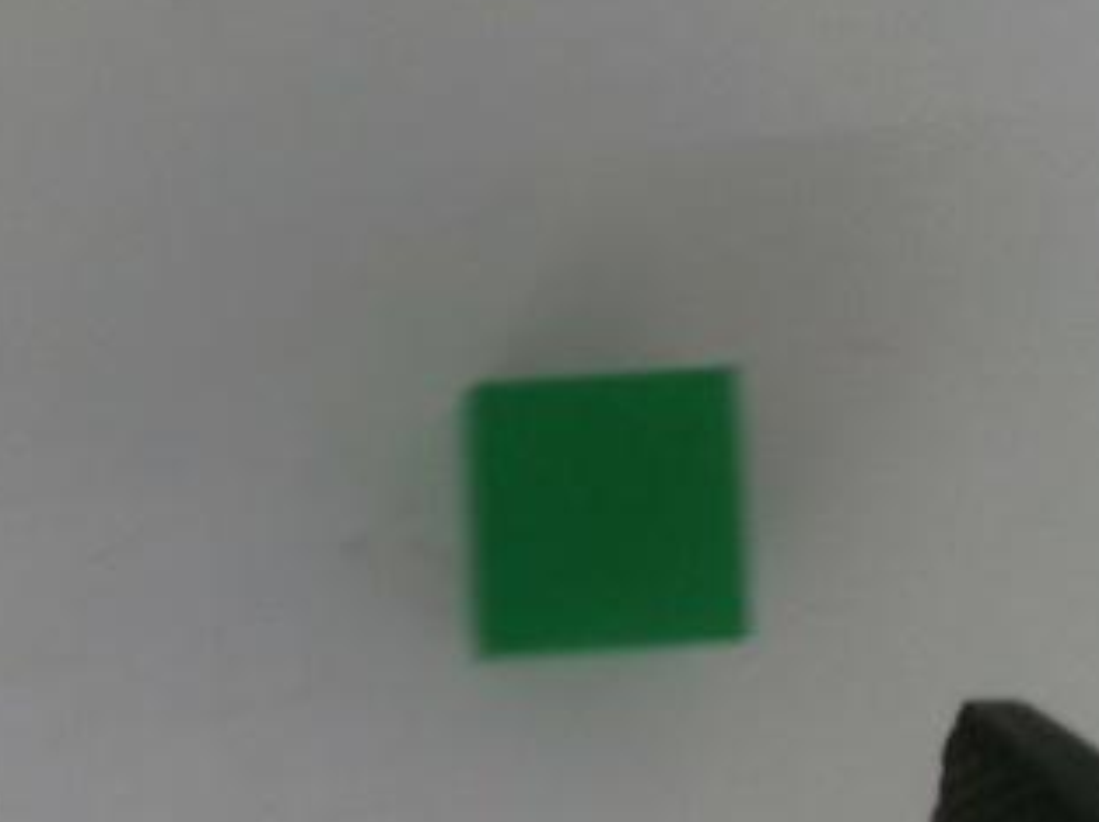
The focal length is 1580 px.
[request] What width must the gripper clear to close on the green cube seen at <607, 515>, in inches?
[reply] Around 2.2 in, I'd say.
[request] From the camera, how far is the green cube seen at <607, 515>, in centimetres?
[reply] Maybe 31.5 cm.
